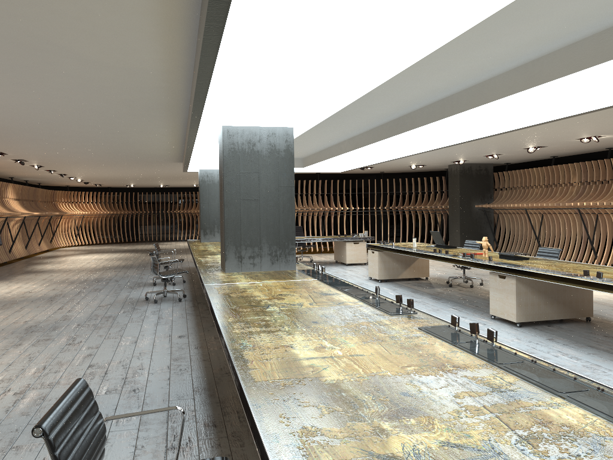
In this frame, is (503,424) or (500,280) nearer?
(503,424)

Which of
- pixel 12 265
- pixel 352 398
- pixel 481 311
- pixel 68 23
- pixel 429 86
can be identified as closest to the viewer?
pixel 352 398

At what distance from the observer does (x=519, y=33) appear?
3.92 m

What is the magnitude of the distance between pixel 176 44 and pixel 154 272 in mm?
5838

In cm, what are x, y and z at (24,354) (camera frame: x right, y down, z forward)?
(-300, 143, 566)

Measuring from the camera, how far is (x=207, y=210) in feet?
42.8

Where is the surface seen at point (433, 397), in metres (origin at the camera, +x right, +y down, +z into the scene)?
(0.50, 0.70, 2.11)

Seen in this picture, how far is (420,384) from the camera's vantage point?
226 cm

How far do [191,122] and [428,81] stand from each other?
272 cm

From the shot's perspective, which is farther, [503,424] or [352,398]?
[352,398]

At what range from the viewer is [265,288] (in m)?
5.10

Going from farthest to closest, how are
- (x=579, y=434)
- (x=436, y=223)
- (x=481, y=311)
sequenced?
(x=436, y=223) > (x=481, y=311) > (x=579, y=434)

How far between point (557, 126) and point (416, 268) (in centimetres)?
390

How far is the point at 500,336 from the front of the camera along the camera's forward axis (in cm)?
613

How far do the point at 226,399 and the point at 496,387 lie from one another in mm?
2564

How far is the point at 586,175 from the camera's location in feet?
40.8

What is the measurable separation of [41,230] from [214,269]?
671 inches

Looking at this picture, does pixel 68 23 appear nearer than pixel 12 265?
Yes

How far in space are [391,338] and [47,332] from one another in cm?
528

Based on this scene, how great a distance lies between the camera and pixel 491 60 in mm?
4629

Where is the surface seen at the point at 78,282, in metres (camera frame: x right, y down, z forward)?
(-4.98, 1.34, 11.57)

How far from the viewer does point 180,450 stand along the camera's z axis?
131 inches

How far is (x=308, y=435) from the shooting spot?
1.77m
